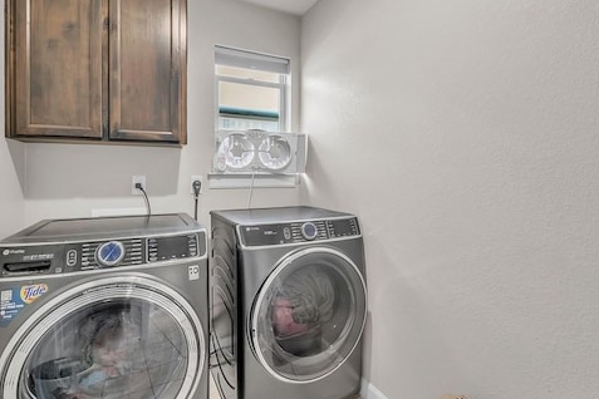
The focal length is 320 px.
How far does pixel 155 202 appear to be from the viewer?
2174mm

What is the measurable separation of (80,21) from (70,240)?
1.15 metres

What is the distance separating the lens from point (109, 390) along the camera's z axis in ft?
4.43

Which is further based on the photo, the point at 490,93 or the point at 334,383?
the point at 334,383

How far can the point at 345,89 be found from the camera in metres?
2.05

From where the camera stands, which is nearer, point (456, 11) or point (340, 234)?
point (456, 11)

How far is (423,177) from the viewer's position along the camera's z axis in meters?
1.50

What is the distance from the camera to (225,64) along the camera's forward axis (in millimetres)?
2400

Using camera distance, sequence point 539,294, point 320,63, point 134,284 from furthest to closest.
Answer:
point 320,63, point 134,284, point 539,294

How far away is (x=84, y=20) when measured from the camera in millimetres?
1622

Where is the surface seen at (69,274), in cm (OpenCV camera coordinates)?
(-83, 27, 120)

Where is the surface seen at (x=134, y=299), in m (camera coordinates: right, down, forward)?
(-0.64, 0.39, 1.30)

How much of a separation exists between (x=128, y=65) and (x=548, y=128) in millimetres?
1960

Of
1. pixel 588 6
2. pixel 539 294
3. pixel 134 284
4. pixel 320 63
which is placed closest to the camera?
pixel 588 6

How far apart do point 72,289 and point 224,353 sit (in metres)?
0.93

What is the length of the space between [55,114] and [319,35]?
1.75 metres

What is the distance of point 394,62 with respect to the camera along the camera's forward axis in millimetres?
1637

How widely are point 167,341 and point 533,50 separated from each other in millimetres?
1790

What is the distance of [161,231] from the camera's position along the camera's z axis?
4.65 ft

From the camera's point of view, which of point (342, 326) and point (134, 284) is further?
point (342, 326)

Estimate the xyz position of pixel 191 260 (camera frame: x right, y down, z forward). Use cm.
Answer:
(-45, 25, 138)

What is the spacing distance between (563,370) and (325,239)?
1.05 meters

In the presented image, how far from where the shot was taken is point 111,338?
1.34 meters
